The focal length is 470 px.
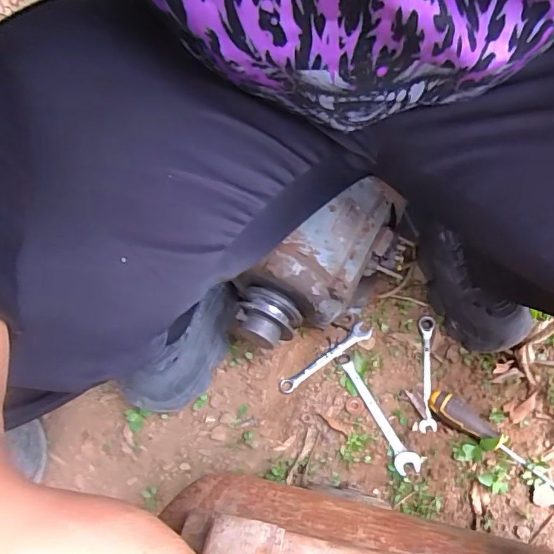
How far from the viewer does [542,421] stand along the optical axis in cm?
52.1

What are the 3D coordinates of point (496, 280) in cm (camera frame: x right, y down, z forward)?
(26.3, 0.7, 53.4)

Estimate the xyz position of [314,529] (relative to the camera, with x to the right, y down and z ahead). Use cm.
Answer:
(2.5, 16.6, 28.6)

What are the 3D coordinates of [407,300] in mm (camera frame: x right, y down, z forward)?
(182, 37, 628)

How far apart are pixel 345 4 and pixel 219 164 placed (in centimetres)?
12.2

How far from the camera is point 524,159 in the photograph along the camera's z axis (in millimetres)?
338

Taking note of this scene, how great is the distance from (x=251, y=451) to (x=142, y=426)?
139mm

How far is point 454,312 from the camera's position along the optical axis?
22.69 inches

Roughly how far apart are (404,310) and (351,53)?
1.343 ft

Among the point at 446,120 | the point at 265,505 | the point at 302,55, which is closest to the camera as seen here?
the point at 302,55

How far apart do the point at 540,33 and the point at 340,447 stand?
44.7 cm

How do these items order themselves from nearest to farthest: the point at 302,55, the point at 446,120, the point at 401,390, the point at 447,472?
the point at 302,55 → the point at 446,120 → the point at 447,472 → the point at 401,390

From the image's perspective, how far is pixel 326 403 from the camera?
0.578 metres

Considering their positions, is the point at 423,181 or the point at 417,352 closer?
the point at 423,181

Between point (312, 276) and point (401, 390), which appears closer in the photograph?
point (312, 276)

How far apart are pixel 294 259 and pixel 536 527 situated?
403mm

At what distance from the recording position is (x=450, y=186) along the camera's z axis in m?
0.409

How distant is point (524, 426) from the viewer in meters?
0.521

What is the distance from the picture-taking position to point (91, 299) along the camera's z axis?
25.8cm

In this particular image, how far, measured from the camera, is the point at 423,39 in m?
0.249

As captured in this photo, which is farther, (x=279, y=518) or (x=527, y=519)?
(x=527, y=519)

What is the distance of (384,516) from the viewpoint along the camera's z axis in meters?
0.308

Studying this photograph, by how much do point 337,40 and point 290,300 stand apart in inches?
12.54
